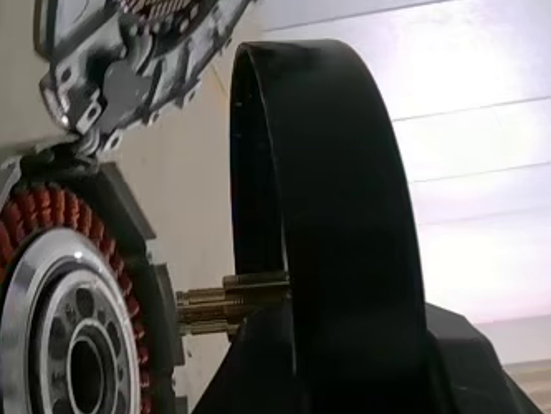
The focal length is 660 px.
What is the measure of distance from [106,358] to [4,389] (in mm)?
37

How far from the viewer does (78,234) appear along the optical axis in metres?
0.135

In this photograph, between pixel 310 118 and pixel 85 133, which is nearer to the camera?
pixel 310 118

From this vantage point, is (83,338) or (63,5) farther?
(83,338)

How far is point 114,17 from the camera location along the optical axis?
0.119 meters

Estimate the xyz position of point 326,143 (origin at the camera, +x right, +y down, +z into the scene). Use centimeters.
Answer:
(0.6, -0.7, 7.6)

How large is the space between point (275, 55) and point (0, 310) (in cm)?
6.0

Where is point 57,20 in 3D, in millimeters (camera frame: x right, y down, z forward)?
(-33, -28, 100)

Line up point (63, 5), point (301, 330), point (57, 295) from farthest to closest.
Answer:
1. point (57, 295)
2. point (63, 5)
3. point (301, 330)

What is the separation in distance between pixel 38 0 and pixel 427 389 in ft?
0.256

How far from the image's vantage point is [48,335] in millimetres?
113

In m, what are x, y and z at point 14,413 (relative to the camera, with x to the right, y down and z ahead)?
(-0.043, 0.034, 0.102)

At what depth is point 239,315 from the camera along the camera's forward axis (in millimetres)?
119

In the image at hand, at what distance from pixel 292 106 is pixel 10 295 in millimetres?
61

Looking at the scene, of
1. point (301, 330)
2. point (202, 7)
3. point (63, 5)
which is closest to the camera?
point (301, 330)

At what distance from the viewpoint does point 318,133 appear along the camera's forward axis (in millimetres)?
77

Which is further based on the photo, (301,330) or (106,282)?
(106,282)

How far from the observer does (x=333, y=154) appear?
0.075 meters

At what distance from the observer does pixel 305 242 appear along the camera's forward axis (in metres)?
0.071

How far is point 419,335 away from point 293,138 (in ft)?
0.088

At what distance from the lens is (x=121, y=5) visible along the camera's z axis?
122 mm

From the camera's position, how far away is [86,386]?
0.433ft
